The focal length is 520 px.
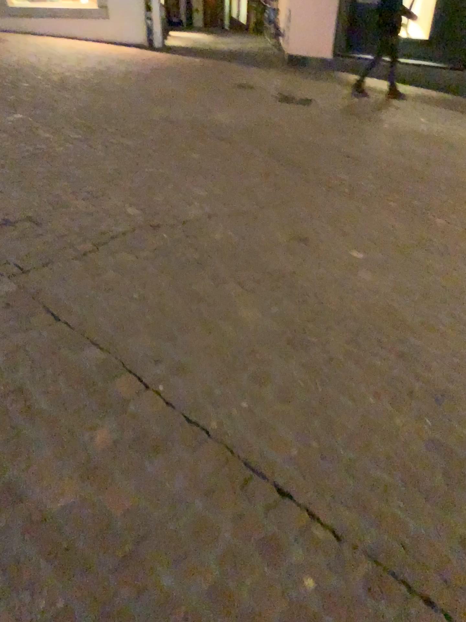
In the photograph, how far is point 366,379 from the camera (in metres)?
2.04

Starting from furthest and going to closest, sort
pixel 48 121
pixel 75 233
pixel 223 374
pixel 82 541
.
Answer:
pixel 48 121 > pixel 75 233 > pixel 223 374 > pixel 82 541

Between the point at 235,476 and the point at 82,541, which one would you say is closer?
the point at 82,541

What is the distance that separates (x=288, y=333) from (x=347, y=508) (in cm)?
89

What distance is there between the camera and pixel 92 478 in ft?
4.82

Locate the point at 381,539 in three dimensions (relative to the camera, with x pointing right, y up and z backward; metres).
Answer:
(0.41, -0.64, -1.42)

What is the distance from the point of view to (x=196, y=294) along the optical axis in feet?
7.90

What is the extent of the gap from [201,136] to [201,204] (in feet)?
5.94

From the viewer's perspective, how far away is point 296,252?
117 inches

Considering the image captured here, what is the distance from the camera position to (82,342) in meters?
1.97

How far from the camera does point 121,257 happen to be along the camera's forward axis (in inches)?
103

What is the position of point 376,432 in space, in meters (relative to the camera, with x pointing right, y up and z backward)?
(0.50, -0.44, -1.79)

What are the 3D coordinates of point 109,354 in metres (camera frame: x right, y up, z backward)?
(-0.46, -0.19, -1.93)

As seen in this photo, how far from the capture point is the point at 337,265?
2.91 meters

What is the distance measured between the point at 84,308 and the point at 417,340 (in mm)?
1471

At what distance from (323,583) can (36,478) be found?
2.68ft

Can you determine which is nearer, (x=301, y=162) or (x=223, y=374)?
(x=223, y=374)

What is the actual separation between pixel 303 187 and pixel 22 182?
80.9 inches

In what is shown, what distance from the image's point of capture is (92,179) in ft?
11.7

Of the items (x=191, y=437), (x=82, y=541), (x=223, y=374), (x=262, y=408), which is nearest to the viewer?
(x=82, y=541)

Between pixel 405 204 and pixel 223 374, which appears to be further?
pixel 405 204

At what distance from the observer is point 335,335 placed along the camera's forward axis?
7.47 feet

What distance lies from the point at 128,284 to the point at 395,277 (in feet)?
4.83
